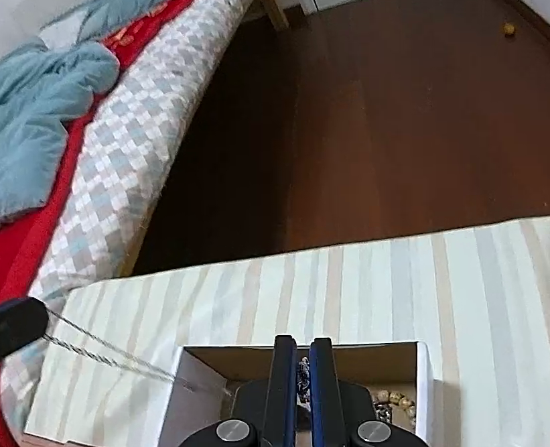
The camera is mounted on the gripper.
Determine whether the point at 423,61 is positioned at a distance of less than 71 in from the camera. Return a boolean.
True

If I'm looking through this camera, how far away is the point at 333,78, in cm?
Maybe 148.1 cm.

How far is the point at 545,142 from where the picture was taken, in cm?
Looks like 90.4 cm.

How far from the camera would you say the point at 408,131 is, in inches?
I'd say 44.6 in.

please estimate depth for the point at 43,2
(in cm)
The depth is 191.1 cm.

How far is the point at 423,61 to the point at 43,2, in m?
Best guess: 2.125 m.

